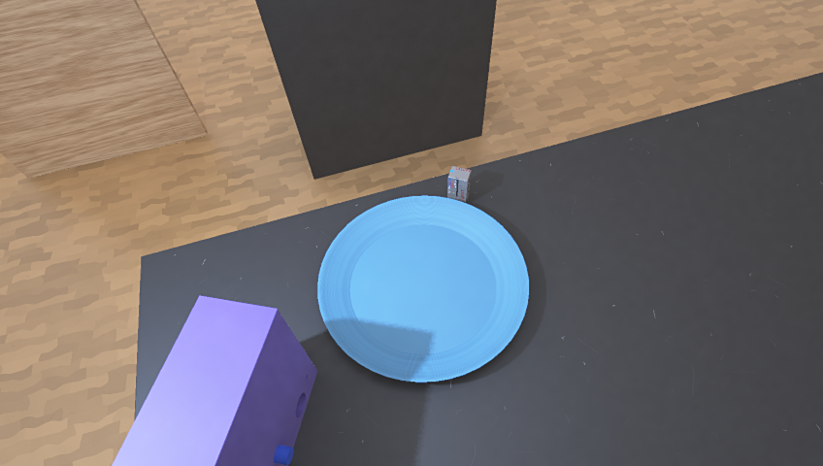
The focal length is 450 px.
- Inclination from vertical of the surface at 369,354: 63 degrees
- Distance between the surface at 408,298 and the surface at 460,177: 179 millimetres
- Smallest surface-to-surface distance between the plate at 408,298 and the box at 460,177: 13 millimetres
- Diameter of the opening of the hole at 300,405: 25 millimetres
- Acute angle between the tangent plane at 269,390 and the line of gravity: 0 degrees
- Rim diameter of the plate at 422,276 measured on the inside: 255 millimetres
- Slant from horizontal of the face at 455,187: 90 degrees
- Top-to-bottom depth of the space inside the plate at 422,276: 18 millimetres
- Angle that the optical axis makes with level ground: 55 degrees
